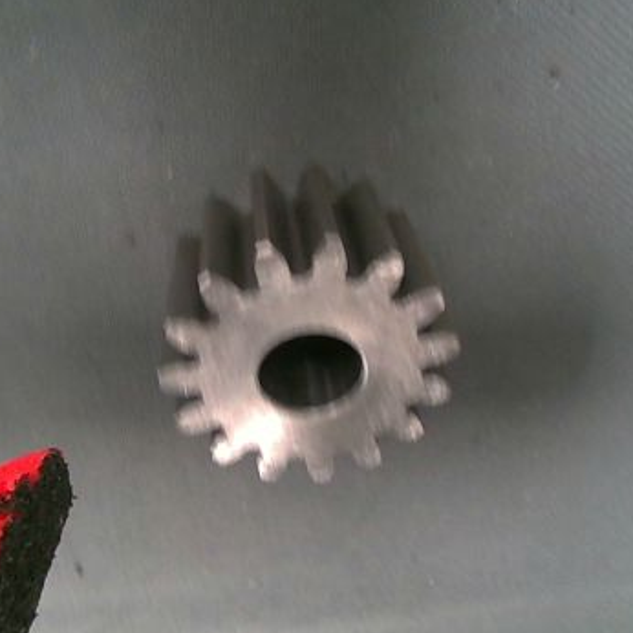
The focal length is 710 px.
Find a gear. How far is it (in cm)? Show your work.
Position in the image: (306, 302)
Endpoints: (168, 304), (455, 351)
Apparent size = sqrt((455 - 168)^2 + (351 - 304)^2) = 291 px
Real size ≈ 4.0 cm
Depth = focal length * real size / apparent size = 710 * 4.0 / 291 = 9.8 cm
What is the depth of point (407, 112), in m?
0.104
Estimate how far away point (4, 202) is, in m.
0.106
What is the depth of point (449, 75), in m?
0.102
